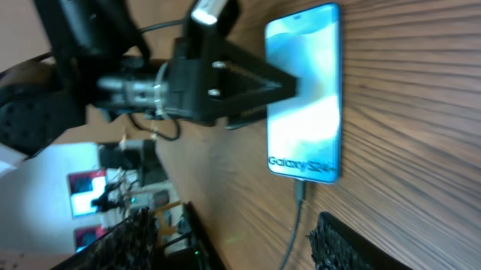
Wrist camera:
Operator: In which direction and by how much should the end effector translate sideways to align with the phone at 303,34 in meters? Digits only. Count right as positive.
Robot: +0.060
